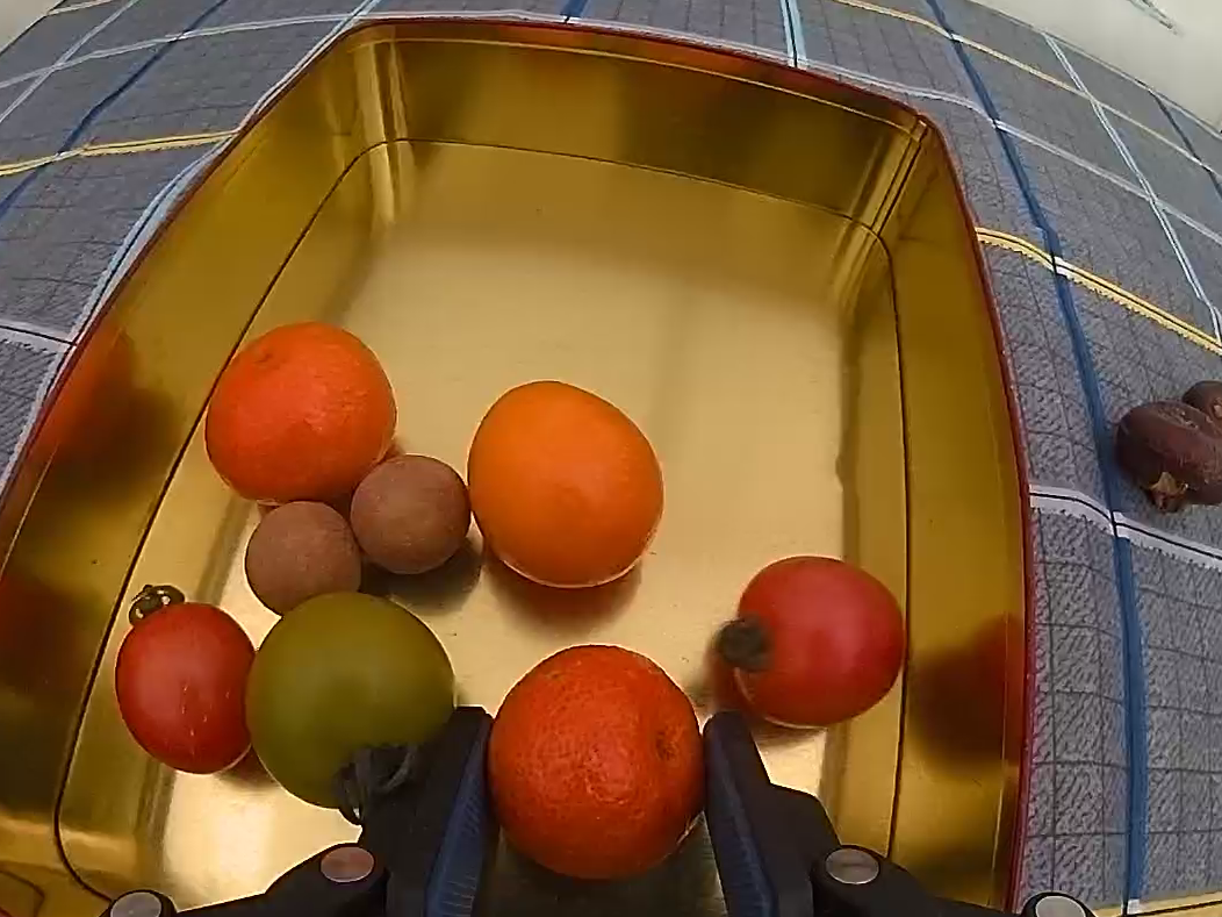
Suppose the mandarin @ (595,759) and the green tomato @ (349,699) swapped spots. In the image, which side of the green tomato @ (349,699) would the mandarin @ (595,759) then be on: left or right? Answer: left
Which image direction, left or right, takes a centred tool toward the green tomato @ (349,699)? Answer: left
